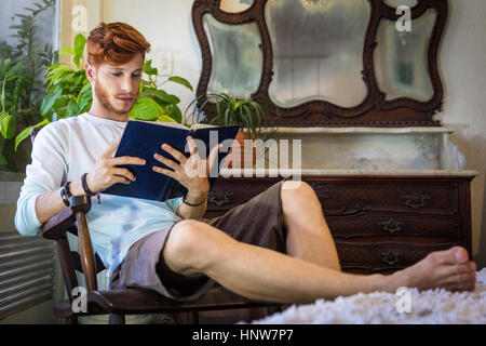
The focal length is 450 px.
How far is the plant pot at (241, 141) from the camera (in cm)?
237.1
